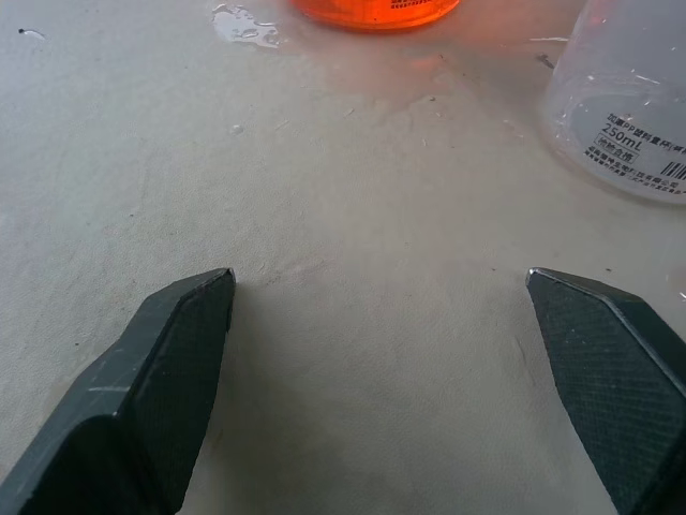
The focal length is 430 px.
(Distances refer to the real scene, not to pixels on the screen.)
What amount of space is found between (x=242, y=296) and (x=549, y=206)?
3.56 inches

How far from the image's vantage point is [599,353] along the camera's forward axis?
2.87 inches

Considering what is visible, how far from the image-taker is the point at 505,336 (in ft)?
0.327

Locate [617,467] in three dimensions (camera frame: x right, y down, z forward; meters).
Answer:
(0.044, 0.034, 0.067)

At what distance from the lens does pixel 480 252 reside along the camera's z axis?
0.112m

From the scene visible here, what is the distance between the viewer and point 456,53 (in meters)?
0.163

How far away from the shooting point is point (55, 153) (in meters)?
0.129

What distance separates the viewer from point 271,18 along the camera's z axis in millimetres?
173

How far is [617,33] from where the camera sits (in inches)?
4.28

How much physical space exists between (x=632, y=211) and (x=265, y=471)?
122mm

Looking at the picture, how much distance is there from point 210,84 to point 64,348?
0.100 metres

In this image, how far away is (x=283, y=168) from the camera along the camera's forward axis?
127 mm

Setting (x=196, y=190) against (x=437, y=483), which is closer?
(x=437, y=483)

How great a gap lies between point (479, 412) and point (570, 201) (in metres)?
0.072

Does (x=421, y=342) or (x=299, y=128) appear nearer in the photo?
(x=421, y=342)

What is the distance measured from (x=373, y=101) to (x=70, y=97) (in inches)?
4.10

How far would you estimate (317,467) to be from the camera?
84mm

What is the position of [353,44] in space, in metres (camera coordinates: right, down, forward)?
(0.004, -0.083, 0.164)

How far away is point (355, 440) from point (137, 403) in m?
0.046

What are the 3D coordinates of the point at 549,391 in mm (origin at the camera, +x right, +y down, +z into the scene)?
(46, 30, 93)
